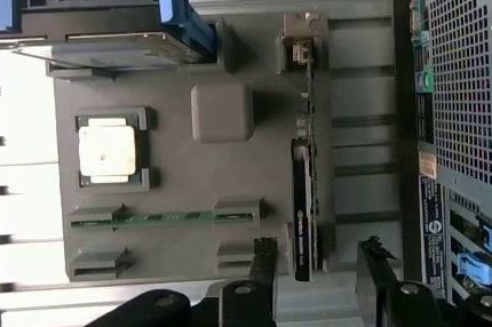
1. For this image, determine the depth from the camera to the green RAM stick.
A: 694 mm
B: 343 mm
B: 343 mm
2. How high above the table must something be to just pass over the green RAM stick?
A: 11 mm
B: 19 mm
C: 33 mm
C: 33 mm
